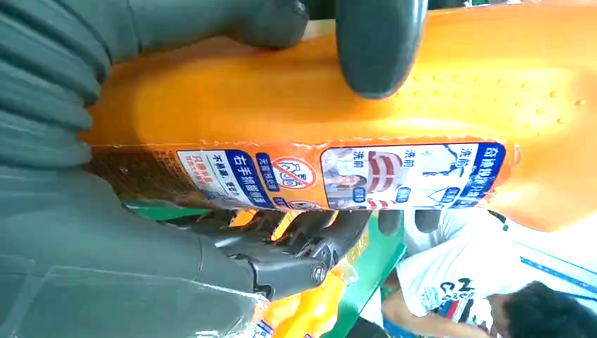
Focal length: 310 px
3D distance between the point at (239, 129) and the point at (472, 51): 7.5 centimeters
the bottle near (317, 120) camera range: 9.8 centimeters
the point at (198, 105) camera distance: 10.6 centimeters
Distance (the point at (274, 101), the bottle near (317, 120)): 1.6 centimeters
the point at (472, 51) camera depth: 8.7 centimeters
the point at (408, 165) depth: 10.2 centimeters
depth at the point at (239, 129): 10.4 centimeters
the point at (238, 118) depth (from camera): 10.4 centimeters
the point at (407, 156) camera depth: 10.0 centimeters
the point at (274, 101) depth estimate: 10.1 centimeters
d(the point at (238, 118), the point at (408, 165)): 6.0 centimeters
